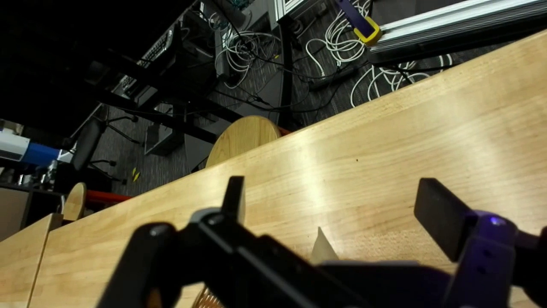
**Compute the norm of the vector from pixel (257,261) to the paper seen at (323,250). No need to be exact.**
Around 6in.

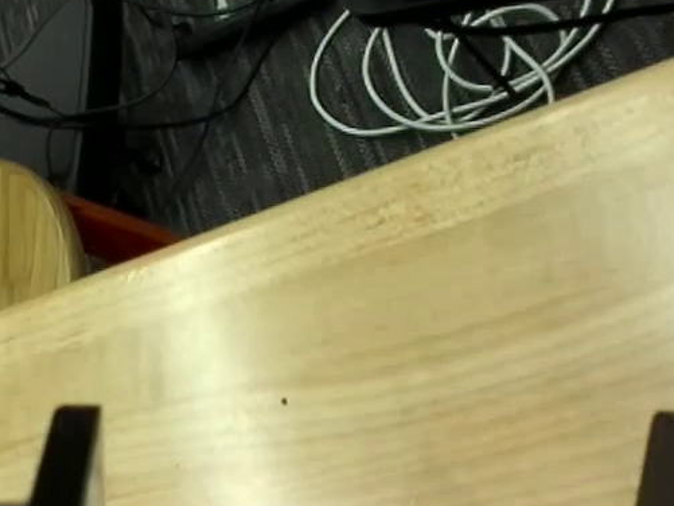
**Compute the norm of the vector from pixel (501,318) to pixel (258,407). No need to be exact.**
Around 3in.

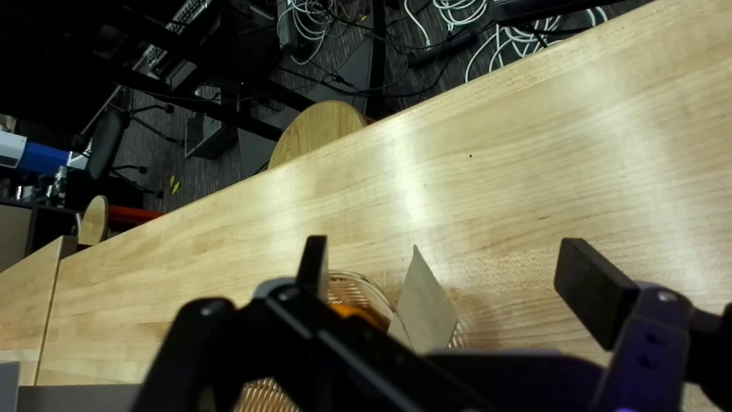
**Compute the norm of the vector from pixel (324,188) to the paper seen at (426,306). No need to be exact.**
Around 8in.

